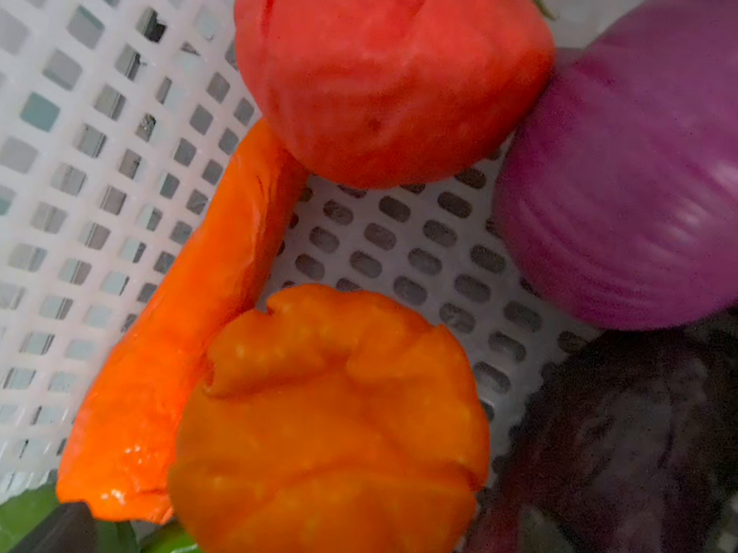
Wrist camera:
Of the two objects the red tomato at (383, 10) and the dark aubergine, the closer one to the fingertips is the dark aubergine.
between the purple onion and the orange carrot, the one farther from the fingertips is the purple onion.
